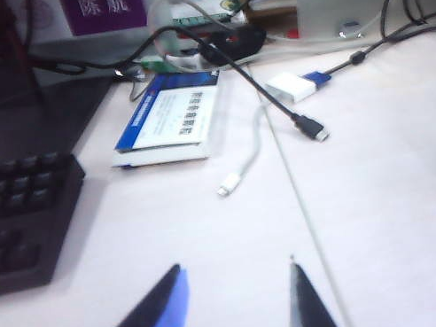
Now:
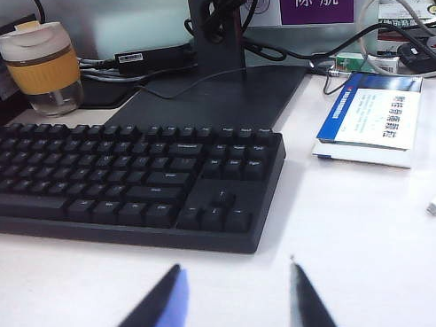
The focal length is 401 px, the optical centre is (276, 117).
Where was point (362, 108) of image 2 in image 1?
[161, 110]
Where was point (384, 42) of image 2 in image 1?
[184, 40]
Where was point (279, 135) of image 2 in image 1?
[70, 156]
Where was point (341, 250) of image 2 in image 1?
[140, 253]
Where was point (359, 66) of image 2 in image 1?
[164, 68]
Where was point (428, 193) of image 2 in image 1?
[221, 177]
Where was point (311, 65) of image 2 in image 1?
[117, 73]
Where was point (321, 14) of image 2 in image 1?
[113, 21]
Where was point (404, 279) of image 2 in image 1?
[195, 262]
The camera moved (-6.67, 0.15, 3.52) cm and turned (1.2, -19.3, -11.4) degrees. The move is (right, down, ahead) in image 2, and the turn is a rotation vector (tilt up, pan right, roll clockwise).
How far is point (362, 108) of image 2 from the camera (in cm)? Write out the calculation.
Match in image 1: (161, 110)
Lens distortion: small
With the camera's turn undone = (161, 110) rotated by (-1.2, 19.3, 11.4) degrees = (301, 110)
Shift in x = 301 - 362 = -61 px
Pixels from centre = 301 - 276 = 25 px
Depth = (focal length * move right - pixels from centre * move ahead) / shift = (401 * (-6.67) - 25 * 3.52) / (-61) = (-2674.67 - 88) / (-61) = -2762.67 / (-61) = 45.3 cm
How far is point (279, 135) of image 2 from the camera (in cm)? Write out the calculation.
Match in image 1: (70, 156)
Lens distortion: small
With the camera's turn undone = (70, 156) rotated by (-1.2, 19.3, 11.4) degrees = (216, 135)
Shift in x = 216 - 279 = -63 px
Pixels from centre = 216 - 276 = -60 px
Depth = (focal length * move right - pixels from centre * move ahead) / shift = (401 * (-6.67) - (-60) * 3.52) / (-63) = (-2674.67 - (-211.2)) / (-63) = -2463.47 / (-63) = 39.1 cm
